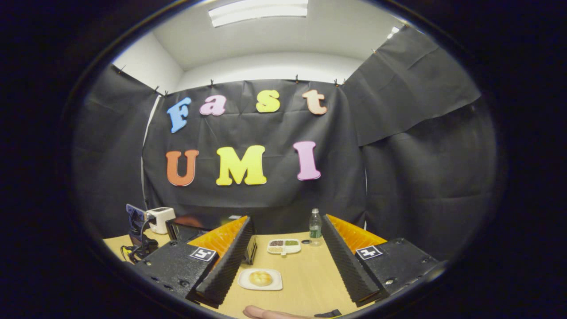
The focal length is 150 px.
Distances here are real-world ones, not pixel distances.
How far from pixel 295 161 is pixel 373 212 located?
75.0 centimetres

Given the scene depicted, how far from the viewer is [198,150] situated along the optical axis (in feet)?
3.031

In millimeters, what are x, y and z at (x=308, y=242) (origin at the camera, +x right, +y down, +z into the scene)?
(119, 463, 617)

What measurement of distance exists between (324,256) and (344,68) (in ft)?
7.740

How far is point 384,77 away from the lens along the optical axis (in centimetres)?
64.5

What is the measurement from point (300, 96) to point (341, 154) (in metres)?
0.678

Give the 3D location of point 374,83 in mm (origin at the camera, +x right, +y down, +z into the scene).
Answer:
(673, -672, 771)

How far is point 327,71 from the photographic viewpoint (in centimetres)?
146.9

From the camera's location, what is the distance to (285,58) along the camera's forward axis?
1546mm

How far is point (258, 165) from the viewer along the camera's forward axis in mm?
975

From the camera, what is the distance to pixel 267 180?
3.145ft

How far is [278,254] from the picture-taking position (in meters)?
0.512

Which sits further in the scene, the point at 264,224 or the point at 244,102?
the point at 244,102

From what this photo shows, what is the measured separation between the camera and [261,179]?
952 millimetres

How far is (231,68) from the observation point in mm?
1425

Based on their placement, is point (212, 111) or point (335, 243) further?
point (212, 111)

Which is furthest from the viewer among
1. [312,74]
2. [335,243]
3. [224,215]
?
[312,74]

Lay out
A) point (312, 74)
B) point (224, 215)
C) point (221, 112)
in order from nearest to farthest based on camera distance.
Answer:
point (224, 215)
point (221, 112)
point (312, 74)

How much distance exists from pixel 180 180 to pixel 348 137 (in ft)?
4.502

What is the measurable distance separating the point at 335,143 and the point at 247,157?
2.224 ft

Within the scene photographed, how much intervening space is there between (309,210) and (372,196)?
49.4 cm

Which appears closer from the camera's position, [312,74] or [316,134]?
[316,134]

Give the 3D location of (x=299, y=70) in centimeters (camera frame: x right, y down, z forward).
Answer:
(18.4, -132.1, 147.0)
